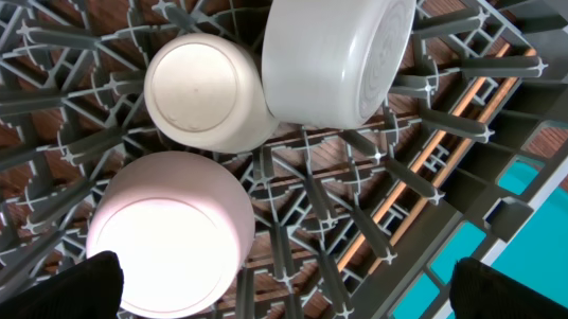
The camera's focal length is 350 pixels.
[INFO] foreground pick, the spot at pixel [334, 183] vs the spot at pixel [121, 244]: the spot at pixel [121, 244]
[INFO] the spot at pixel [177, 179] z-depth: 9 in
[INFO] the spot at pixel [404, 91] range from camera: 10 in
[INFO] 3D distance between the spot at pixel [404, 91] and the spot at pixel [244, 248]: 6 in
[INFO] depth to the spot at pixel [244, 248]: 10 in
